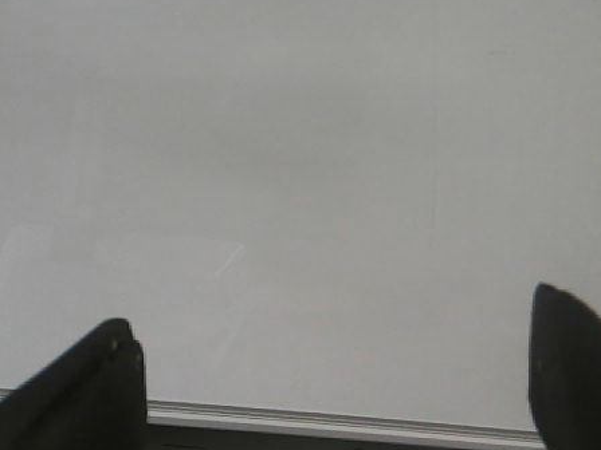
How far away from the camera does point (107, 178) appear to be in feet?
1.244

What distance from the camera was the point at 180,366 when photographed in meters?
0.436

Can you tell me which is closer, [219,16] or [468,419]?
[219,16]

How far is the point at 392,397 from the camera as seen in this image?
43.8cm

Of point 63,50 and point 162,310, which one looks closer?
point 63,50

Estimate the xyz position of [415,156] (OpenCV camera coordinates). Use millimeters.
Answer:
(64, -38, 363)

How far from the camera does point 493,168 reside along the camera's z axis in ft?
1.192

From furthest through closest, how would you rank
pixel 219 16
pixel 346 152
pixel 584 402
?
pixel 346 152 > pixel 219 16 > pixel 584 402

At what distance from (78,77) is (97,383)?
0.290 metres

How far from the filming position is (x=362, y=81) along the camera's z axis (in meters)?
0.346

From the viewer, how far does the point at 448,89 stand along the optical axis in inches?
13.58

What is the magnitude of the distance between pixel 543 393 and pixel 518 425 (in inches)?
14.06

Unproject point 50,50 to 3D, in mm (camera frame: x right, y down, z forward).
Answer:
(-131, -92, 348)

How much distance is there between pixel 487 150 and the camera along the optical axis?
359mm

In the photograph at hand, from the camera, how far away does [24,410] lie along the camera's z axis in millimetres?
86

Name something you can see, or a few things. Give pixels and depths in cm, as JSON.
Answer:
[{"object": "rail", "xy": [333, 422], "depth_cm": 44.8}]

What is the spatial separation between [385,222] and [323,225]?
0.036 m

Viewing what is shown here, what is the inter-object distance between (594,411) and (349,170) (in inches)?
11.11
